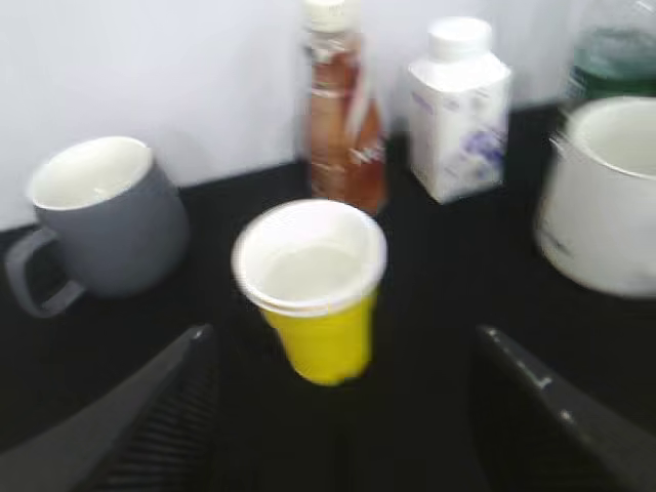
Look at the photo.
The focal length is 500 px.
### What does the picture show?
A gripper reaches over a black surface holding mugs, a cup and several bottles against a pale wall.

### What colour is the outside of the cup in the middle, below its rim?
Bright yellow

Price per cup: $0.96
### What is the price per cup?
$0.96 per cup

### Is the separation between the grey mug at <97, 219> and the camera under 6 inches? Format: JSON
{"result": false}

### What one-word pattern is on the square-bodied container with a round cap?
Floral

